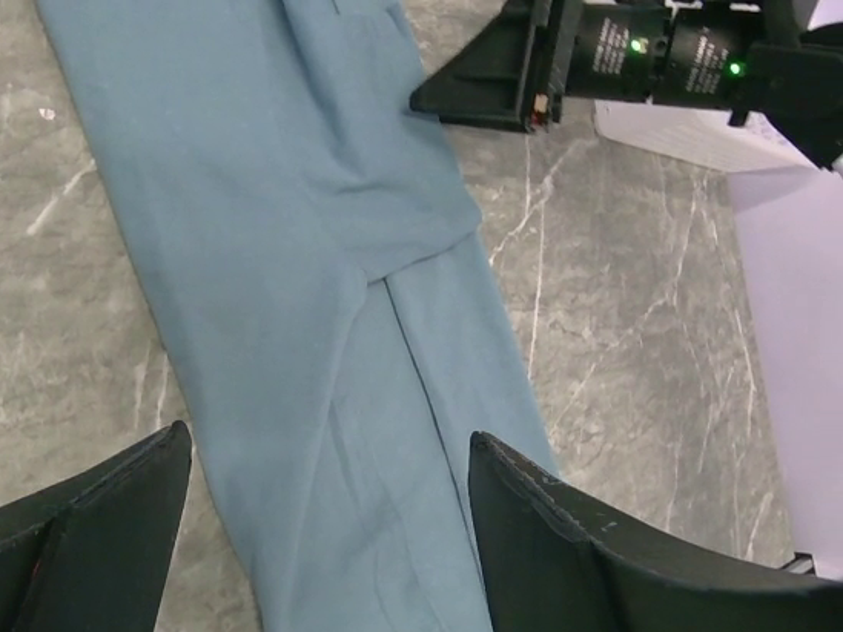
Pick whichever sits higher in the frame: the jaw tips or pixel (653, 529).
The jaw tips.
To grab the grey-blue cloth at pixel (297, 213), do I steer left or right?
left
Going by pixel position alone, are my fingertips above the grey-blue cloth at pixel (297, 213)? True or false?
False.
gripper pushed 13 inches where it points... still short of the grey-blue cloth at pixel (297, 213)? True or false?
False.
